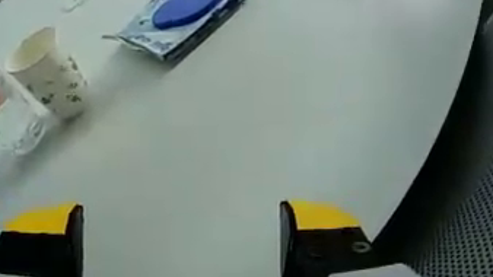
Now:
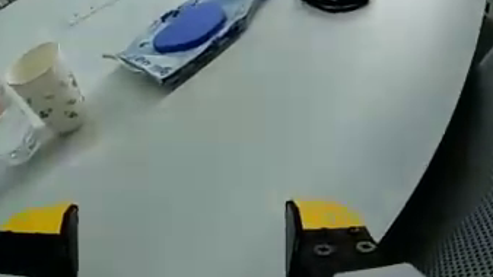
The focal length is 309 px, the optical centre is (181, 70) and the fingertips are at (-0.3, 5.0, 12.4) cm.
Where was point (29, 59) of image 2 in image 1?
[28, 45]
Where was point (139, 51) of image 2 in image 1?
[139, 29]
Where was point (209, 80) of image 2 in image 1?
[211, 55]
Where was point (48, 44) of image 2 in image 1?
[46, 29]
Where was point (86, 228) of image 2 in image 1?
[93, 221]
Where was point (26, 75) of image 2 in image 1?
[26, 61]
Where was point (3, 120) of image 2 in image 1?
[5, 109]
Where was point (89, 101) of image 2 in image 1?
[91, 84]
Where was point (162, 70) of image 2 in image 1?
[163, 46]
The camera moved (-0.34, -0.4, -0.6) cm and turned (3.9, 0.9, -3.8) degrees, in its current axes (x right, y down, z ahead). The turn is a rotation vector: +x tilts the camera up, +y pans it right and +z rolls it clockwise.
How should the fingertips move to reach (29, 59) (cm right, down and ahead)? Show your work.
Match in image 1: (28, 45)
Lens distortion: too large to triangulate
Estimated depth: about 30.7 cm
Right of the camera: about -16.5 cm
Down from the camera: about -1.3 cm
From the fingertips = (right, down, depth) - fingertips = (-16.5, -1.3, 30.7) - (-0.3, 5.0, 12.4) = (-16.2, -6.3, 18.3) cm
Would the fingertips close on that exact spot? no
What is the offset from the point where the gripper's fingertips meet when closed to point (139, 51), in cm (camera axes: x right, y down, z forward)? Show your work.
Match in image 1: (139, 29)
Lens distortion: small
With the camera's turn undone = (139, 29) rotated by (-3.9, -0.9, 3.8) degrees = (136, 47)
Disparity in y = 47 - 51 = -4 px, too small to triangulate
Estimated depth: about 37.8 cm
Right of the camera = (x - centre x) * depth / focal length = (139 - 181) * 37.8 / 309 = -5.1 cm
Down from the camera = (y - centre y) * depth / focal length = (51 - 70) * 37.8 / 309 = -2.3 cm
From the fingertips = (right, down, depth) - fingertips = (-5.1, -2.3, 37.8) - (-0.3, 5.0, 12.4) = (-4.8, -7.3, 25.4) cm
Would the fingertips close on that exact spot? no
